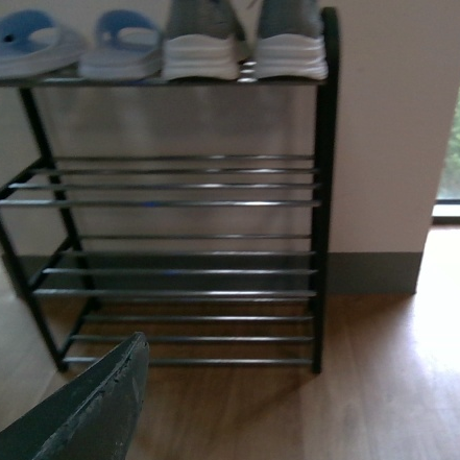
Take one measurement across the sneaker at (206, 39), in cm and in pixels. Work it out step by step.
Physical size: about 9.0 cm
Opposite edges: (166, 39), (245, 39)
Size in pixels = 245 - 166 = 79 px
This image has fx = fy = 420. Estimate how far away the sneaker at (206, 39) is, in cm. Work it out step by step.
Depth = focal length * physical size / size in pixels = 420 * 9.0 / 79 = 47.8 cm
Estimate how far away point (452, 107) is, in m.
0.721
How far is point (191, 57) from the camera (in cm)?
44.3
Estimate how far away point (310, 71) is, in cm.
45.2
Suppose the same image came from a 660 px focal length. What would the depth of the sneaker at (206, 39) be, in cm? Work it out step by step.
Depth = focal length * physical size / size in pixels = 660 * 9.0 / 79 = 75.2 cm
